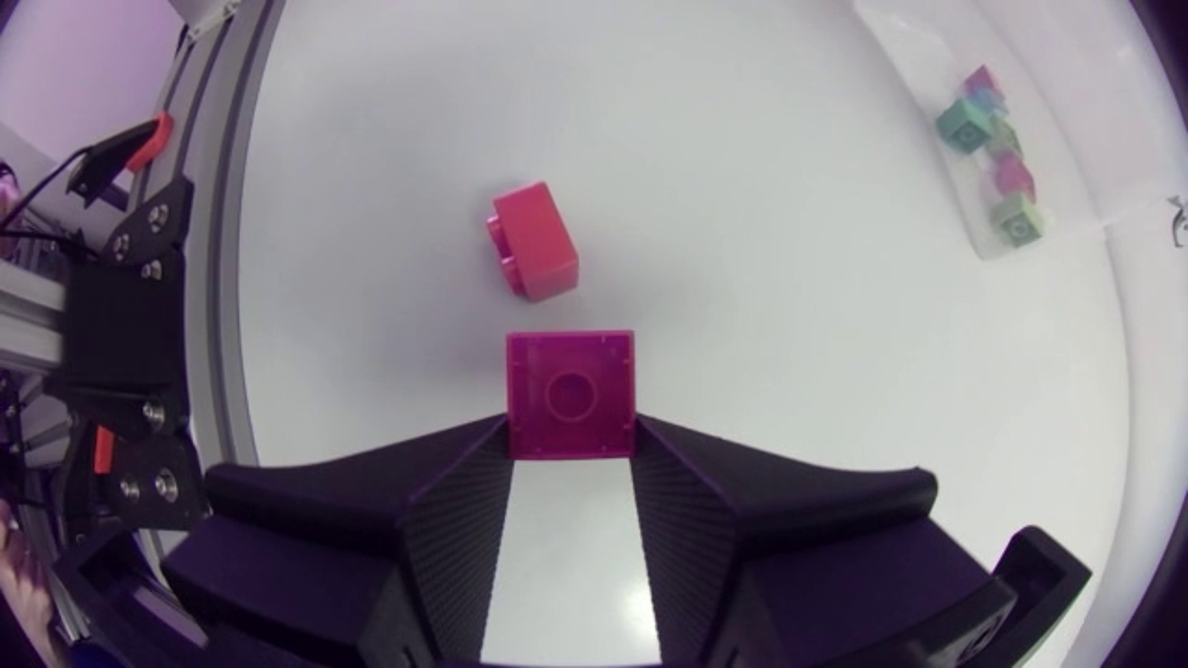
- Before I do anything, I need to know how wide the magenta brick @ (570, 379) is. (in centimeters)
- 3.1 cm.
- The magenta brick @ (570, 379) — depth, in centimeters?
- 10.3 cm.
- Which is further into the scene, the red brick @ (533, 242) or the table @ (799, 279)?
- The table.
